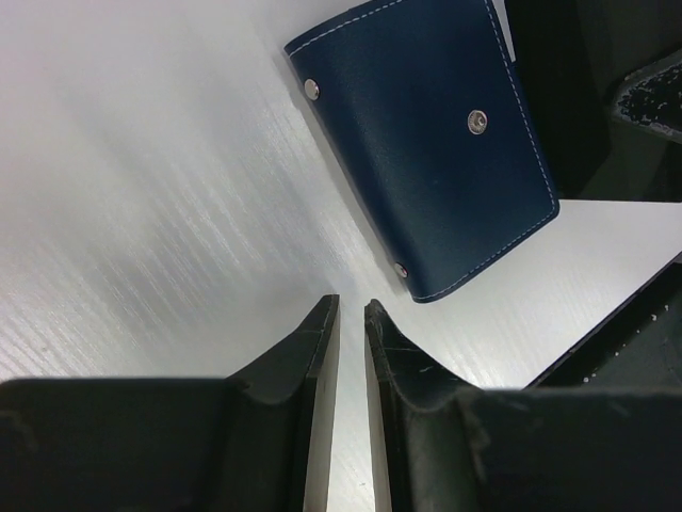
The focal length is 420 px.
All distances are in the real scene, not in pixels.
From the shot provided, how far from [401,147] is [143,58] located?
0.087m

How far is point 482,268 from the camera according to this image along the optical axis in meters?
0.166

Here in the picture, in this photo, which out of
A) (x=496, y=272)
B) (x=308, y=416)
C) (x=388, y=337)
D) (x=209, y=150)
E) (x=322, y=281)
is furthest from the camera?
(x=496, y=272)

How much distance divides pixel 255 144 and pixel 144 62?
4.1cm

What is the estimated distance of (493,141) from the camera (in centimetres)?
15.8

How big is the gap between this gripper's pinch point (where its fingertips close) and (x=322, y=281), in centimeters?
1.8

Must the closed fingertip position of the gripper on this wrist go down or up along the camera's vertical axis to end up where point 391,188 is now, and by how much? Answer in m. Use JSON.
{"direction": "up", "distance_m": 0.043}

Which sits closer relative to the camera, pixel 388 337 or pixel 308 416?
pixel 308 416

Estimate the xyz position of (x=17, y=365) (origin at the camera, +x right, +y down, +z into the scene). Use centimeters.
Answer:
(-10.4, 3.4, 13.0)

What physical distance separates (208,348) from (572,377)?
18.5 centimetres

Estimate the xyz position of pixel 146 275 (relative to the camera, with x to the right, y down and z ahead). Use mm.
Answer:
(-67, 6, 139)

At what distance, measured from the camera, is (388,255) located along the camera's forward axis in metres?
0.164

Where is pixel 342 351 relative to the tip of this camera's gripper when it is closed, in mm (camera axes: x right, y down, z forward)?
(-2, 19, 19)

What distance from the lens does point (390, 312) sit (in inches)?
6.82

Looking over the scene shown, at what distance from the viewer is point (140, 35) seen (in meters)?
0.128

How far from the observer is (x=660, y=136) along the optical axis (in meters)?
0.133

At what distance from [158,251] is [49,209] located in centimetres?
3.3

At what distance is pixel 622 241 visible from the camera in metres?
0.214

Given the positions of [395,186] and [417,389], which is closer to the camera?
[417,389]

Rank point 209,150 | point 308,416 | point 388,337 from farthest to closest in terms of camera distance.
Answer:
point 209,150 > point 388,337 > point 308,416

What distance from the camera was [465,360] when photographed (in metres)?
0.191

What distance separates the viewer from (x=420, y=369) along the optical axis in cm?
8.4

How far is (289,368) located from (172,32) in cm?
11.3

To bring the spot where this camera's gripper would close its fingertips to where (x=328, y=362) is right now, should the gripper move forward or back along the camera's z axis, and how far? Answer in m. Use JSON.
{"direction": "back", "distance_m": 0.049}

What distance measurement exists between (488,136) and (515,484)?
0.485 ft

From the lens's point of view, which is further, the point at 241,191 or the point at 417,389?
the point at 241,191

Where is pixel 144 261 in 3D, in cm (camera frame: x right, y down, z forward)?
(-6.7, 0.2, 13.8)
